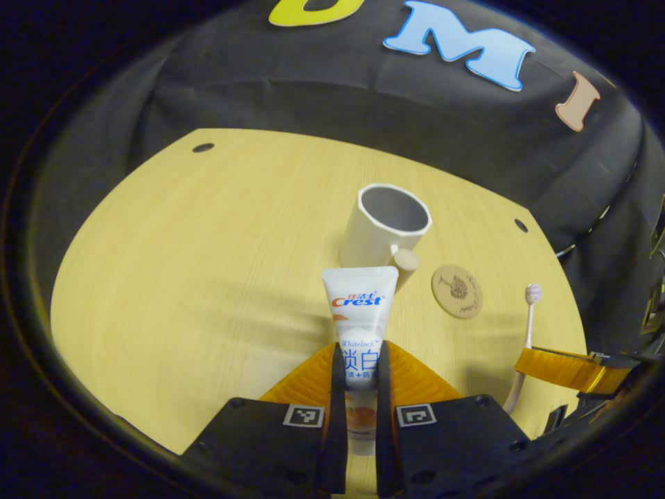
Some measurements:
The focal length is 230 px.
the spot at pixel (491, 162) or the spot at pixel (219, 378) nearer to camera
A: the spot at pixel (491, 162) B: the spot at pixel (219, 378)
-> B
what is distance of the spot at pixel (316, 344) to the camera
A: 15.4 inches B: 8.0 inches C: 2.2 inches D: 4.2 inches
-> B
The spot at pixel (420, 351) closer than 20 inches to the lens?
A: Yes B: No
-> A
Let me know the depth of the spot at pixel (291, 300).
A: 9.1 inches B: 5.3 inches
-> A
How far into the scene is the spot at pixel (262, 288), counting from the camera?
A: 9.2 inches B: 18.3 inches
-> A
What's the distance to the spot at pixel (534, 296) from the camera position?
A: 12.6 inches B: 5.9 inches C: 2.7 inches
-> B
